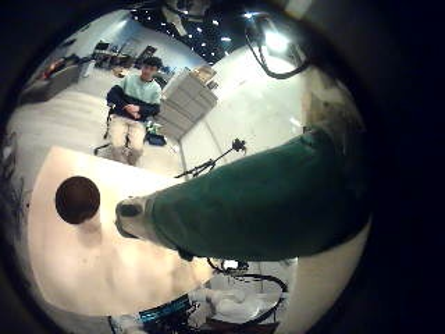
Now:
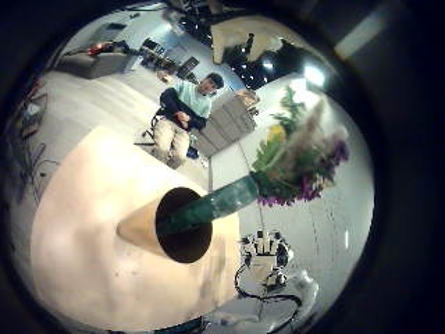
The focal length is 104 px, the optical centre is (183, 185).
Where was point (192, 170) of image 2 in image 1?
[162, 157]
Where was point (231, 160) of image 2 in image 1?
[199, 138]
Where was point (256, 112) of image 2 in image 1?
[215, 85]
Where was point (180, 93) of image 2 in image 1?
[124, 88]
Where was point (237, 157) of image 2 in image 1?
[204, 134]
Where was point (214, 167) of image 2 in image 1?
[185, 149]
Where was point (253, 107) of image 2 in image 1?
[211, 81]
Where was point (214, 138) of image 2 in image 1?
[179, 120]
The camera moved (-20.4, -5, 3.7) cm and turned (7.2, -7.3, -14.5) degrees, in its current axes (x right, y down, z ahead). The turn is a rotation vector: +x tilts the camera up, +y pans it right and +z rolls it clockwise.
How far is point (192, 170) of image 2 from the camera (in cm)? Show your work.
In image 1: (162, 157)
Lens distortion: small
With the camera's turn undone = (162, 157) rotated by (-7.2, 7.3, 14.5) degrees = (181, 168)
Parallax in x = 181 - 192 = -11 px
Pixels from centre = 181 - 183 = -2 px
Depth = (focal length × move right - pixels from centre × move ahead) / parallax = (104 × (-20.4) - (-2) × 3.7) / (-11) = (-2121.6 - (-7.4)) / (-11) = -2114.2 / (-11) = 192.2 cm
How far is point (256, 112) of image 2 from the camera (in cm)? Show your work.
In image 1: (215, 85)
Lens distortion: too large to triangulate
Depth by eye ≈ 150.5 cm
